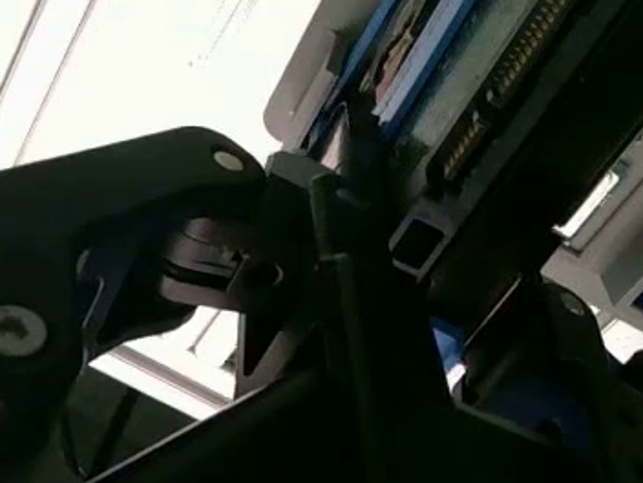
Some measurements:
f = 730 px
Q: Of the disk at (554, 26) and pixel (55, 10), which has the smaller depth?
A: The disk at (554, 26) is closer.
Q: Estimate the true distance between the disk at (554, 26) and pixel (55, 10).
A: Looks like 22 centimetres.
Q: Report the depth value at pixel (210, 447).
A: 7 centimetres from the camera.
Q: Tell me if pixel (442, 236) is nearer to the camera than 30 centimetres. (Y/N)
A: Y.
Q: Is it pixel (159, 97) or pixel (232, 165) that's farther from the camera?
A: Pixel (159, 97) is deeper.
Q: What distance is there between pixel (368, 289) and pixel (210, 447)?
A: 3 centimetres
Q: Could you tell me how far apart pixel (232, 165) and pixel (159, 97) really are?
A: About 18 centimetres.
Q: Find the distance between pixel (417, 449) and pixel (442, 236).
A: About 5 centimetres apart.
